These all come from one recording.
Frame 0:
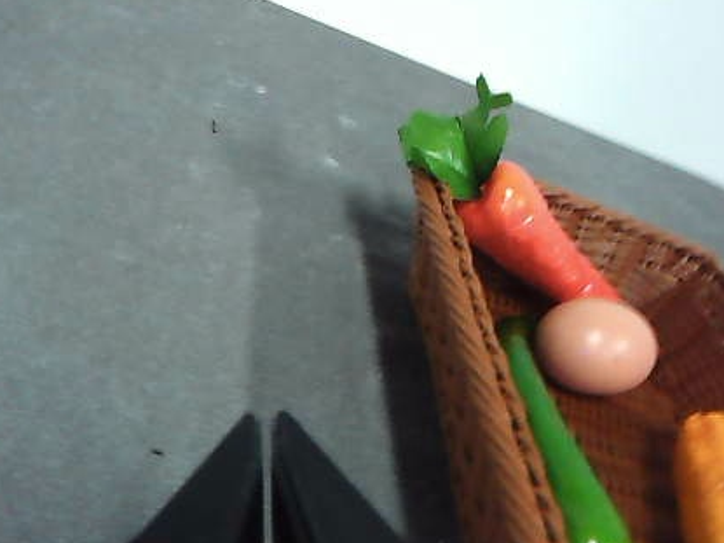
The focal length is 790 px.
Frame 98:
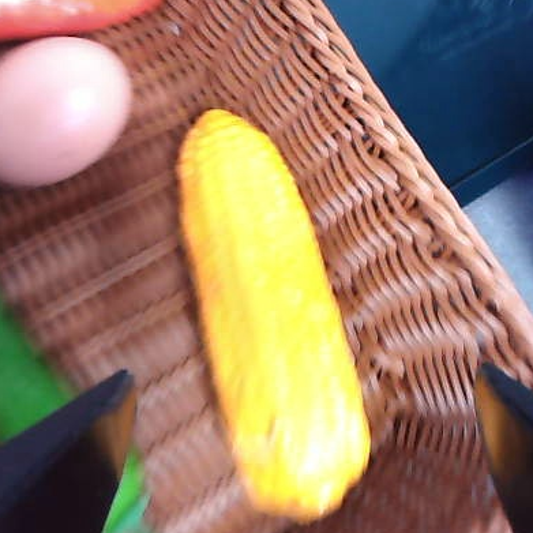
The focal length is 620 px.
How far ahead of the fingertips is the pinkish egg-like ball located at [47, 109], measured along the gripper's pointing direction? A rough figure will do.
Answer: About 4 inches.
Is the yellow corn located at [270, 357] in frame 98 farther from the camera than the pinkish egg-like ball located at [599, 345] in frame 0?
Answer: Nope.
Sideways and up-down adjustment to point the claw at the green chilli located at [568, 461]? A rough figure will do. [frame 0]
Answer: Right by 4 inches / down by 4 inches.
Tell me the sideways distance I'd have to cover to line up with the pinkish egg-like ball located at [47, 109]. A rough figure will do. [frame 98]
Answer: Left by 3 inches.
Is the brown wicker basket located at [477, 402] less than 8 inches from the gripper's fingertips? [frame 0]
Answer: Yep.
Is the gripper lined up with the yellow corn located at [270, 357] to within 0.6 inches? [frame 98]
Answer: Nope.
